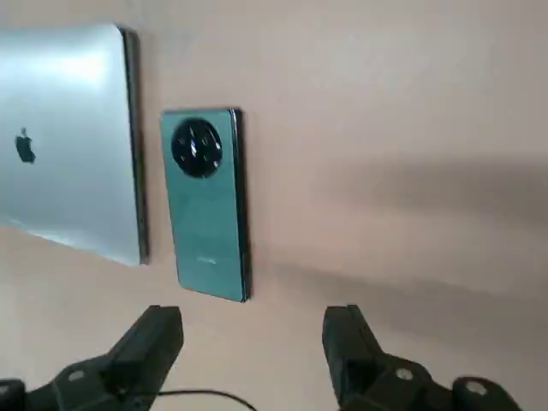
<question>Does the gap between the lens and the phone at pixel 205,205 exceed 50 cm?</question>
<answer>no</answer>
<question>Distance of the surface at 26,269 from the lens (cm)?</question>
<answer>42.0 cm</answer>
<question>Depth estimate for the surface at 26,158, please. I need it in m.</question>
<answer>0.343 m</answer>
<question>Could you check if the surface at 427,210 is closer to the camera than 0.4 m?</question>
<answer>yes</answer>
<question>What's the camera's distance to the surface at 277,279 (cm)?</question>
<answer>26.0 cm</answer>
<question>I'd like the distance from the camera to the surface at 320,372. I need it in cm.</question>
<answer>26.6 cm</answer>
